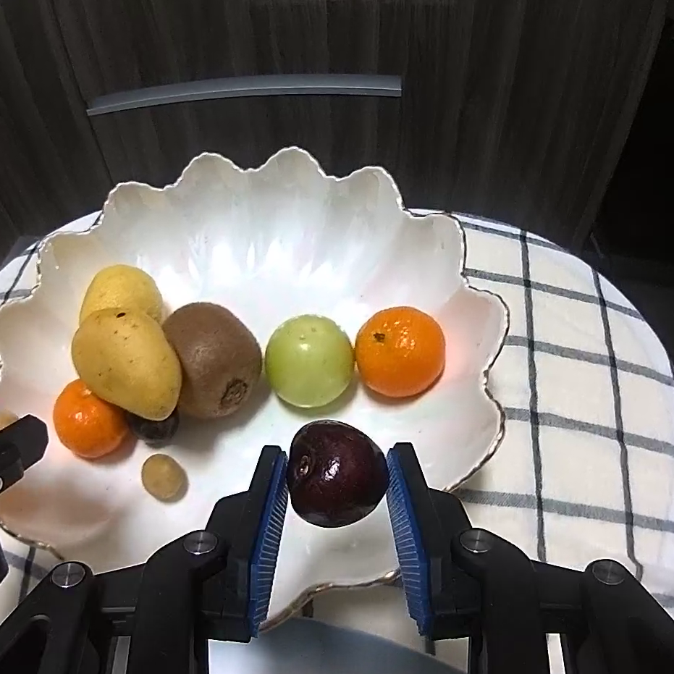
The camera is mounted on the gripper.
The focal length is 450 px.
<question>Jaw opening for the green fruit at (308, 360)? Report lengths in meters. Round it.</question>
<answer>approx. 0.05 meters</answer>
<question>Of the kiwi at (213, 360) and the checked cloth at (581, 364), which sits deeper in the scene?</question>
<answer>the checked cloth</answer>
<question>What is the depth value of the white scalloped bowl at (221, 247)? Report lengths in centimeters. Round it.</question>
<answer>approx. 31 centimeters</answer>
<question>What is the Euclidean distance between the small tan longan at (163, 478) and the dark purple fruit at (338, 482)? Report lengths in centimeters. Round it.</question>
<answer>approx. 14 centimeters</answer>
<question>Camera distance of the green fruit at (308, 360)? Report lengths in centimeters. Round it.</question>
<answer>approx. 22 centimeters</answer>
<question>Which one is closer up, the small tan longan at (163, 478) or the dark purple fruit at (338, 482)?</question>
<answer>the dark purple fruit</answer>
